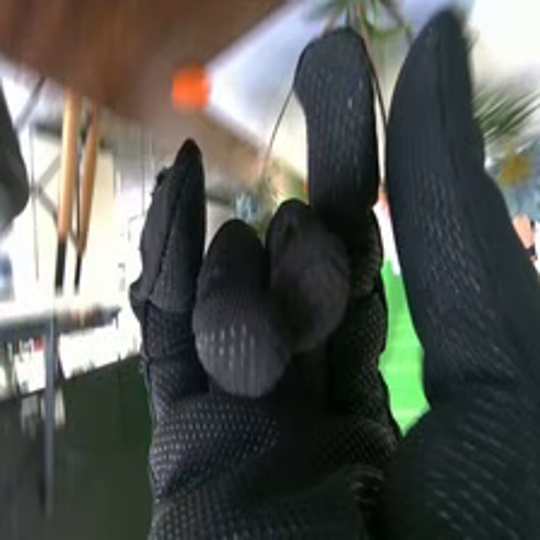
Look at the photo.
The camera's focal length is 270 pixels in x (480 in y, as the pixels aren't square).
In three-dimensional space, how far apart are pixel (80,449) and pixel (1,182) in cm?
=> Measured point to point, pixel (80,449) and pixel (1,182) are 45.4 cm apart.
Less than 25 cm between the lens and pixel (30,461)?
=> Nope
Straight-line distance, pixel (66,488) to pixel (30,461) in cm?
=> The real-world distance between pixel (66,488) and pixel (30,461) is approximately 8.0 cm.
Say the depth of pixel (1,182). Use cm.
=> The estimated depth of pixel (1,182) from the camera is 70.7 cm.
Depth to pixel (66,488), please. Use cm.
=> Pixel (66,488) is at a depth of 60.4 cm.
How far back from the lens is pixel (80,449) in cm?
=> Pixel (80,449) is at a depth of 63.3 cm.
